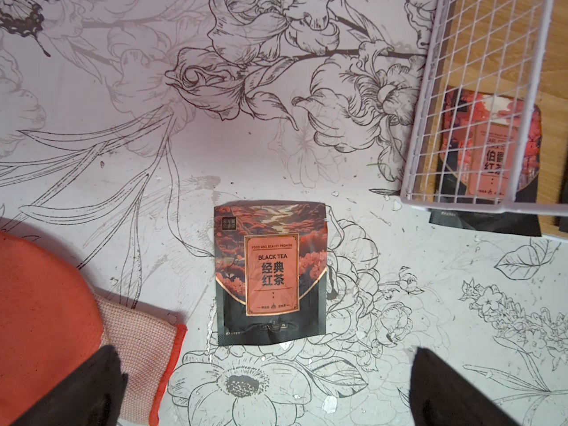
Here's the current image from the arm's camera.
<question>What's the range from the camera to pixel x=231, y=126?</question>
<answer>I'd estimate 19.6 centimetres.</answer>
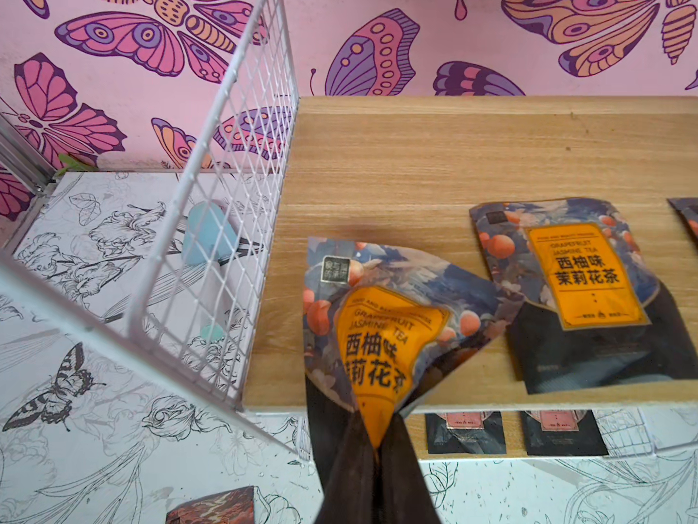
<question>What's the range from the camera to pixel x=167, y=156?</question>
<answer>I'd estimate 56.6 centimetres.</answer>
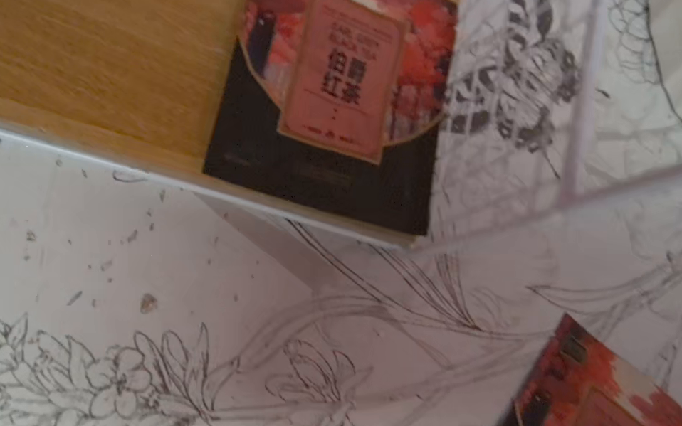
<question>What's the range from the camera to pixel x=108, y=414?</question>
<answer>I'd estimate 14.3 centimetres.</answer>
